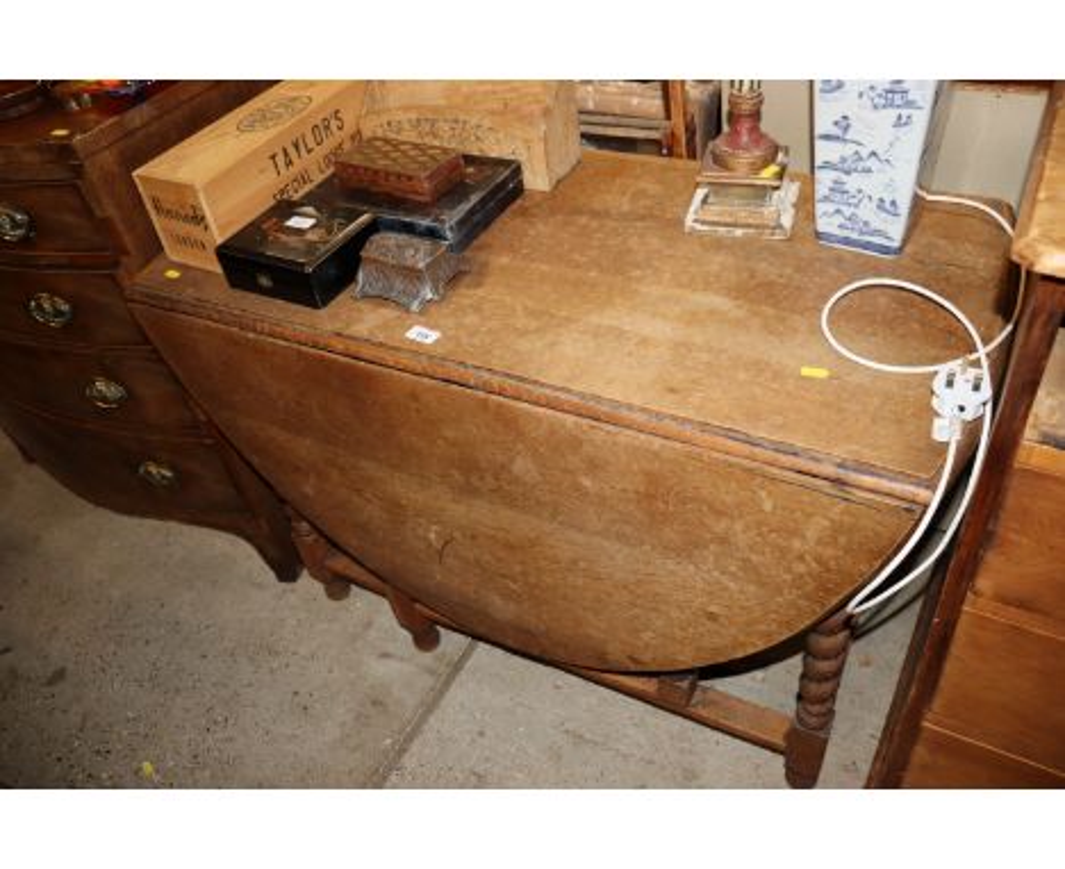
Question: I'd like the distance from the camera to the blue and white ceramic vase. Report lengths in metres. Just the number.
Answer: 1.34

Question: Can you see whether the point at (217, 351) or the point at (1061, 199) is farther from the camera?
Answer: point at (217, 351)

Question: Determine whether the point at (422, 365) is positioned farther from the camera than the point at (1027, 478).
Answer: yes

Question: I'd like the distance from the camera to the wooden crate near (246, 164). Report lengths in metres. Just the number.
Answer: 1.53

